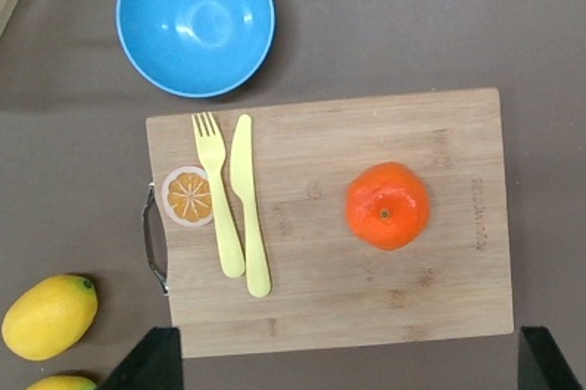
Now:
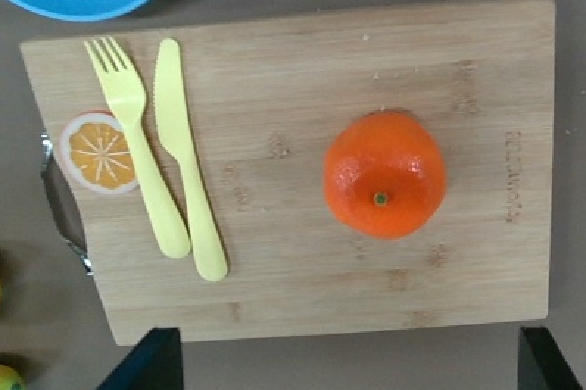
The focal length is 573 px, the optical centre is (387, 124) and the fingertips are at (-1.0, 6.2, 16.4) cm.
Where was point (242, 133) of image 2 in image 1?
[288, 181]
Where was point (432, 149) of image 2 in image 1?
[420, 187]
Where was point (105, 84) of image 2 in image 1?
[199, 145]
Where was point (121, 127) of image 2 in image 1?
[206, 175]
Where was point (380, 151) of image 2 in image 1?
[384, 181]
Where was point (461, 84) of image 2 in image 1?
[439, 145]
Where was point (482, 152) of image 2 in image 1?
[456, 194]
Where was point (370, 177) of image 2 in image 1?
[377, 199]
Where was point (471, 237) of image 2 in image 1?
[451, 262]
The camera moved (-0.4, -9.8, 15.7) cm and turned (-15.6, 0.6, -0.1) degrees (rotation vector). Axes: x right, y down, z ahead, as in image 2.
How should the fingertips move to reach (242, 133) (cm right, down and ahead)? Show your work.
Same point in image 1: (288, 181)
Lens distortion: small
Corrected for the turn = (288, 181) rotated by (15.6, -0.6, 0.1) degrees = (281, 24)
Parallax in y = 24 − 133 = -109 px
Pixels from centre = 24 − 124 = -100 px
Depth = (focal length × move down − pixels from centre × move ahead) ÷ parallax = (573 × (-9.8) − (-100) × 15.7) ÷ (-109) = (-5615.4 − (-1570)) ÷ (-109) = -4045.4 ÷ (-109) = 37.1 cm
Right of the camera = (x − centre x) × depth ÷ focal length = (242 − 387) × 37.1 ÷ 573 = -9.4 cm
Down from the camera = (y − centre y) × depth ÷ focal length = (133 − 124) × 37.1 ÷ 573 = 0.6 cm
From the fingertips = (right, down, depth) − fingertips = (-9.4, 0.6, 37.1) − (-1.0, 6.2, 16.4) = (-8.4, -5.6, 20.7) cm
Between the fingers? no
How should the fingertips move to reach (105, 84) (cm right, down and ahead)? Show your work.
Same point in image 1: (199, 145)
Lens distortion: small
Corrected for the turn = (199, 145) rotated by (15.6, -0.6, 0.1) degrees = (187, -14)
Parallax in y = -14 − 84 = -98 px
Pixels from centre = -14 − 124 = -138 px
Depth = (focal length × move down − pixels from centre × move ahead) ÷ parallax = (573 × (-9.8) − (-138) × 15.7) ÷ (-98) = (-5615.4 − (-2166.6)) ÷ (-98) = -3448.8 ÷ (-98) = 35.2 cm
Right of the camera ≈ -17.5 cm
Down from the camera ≈ -2.4 cm
From the fingertips = (right, down, depth) − fingertips = (-17.5, -2.4, 35.2) − (-1.0, 6.2, 16.4) = (-16.5, -8.6, 18.8) cm
Between the fingers? no
